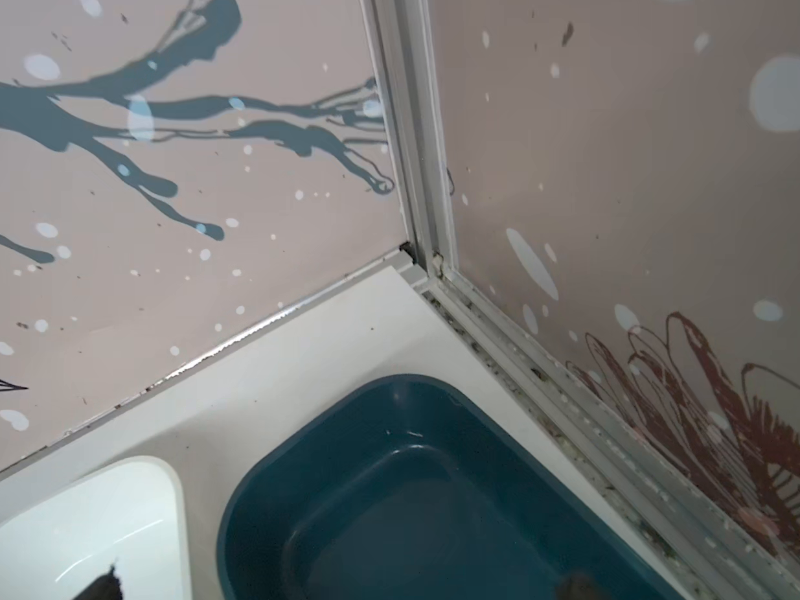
- If this photo were printed on thin paper, held up to a light and viewed from the back, on which side would the white tray located at (69, 543) be: right or left?
- Right.
- If the image centre were the origin and the x-axis pointed right, would the white tray located at (69, 543)'s x value be negative or positive?
- Negative.
